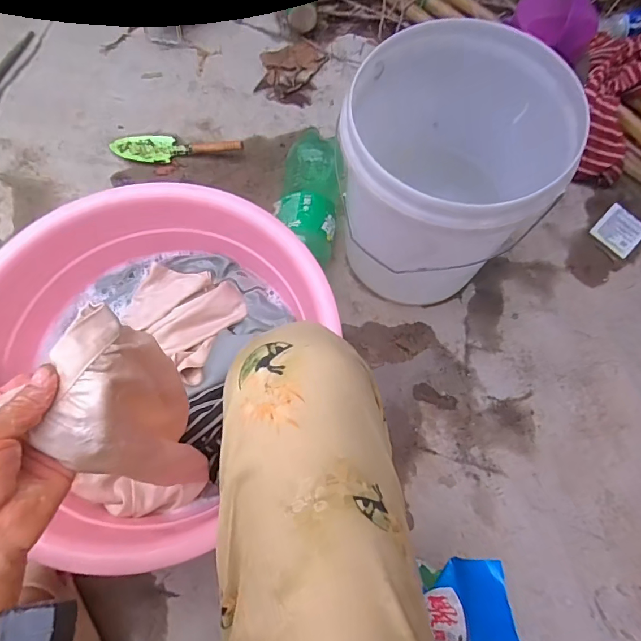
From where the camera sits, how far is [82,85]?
907 mm

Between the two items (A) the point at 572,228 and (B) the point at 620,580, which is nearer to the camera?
(B) the point at 620,580

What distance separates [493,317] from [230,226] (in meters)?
0.475

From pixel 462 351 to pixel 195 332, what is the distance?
440 millimetres

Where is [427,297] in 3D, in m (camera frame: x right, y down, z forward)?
(0.187, -0.041, 0.768)

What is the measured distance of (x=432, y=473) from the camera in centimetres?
67.9

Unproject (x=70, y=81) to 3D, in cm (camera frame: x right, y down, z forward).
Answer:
(-51.9, -49.8, 90.8)

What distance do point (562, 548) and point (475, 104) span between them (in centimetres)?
67.7

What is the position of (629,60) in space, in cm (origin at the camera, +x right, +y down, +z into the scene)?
(59.8, -50.2, 84.5)

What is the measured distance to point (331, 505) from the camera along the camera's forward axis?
0.867ft

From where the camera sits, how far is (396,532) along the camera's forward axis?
285 millimetres

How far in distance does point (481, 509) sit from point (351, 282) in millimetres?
418

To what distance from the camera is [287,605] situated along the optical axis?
0.889 ft

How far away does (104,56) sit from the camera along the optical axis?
0.932 metres

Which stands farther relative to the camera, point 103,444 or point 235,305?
point 235,305

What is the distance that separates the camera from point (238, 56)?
941 mm

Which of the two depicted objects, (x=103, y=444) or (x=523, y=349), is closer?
(x=103, y=444)

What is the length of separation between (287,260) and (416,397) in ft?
1.038

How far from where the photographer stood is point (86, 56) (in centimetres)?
93.0

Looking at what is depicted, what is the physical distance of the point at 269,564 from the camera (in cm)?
27.9

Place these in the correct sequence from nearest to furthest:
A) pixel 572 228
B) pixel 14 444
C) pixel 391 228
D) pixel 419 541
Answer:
pixel 14 444 < pixel 391 228 < pixel 419 541 < pixel 572 228

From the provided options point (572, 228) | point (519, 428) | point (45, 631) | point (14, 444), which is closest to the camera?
point (45, 631)

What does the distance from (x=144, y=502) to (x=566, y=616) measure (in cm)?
60.4
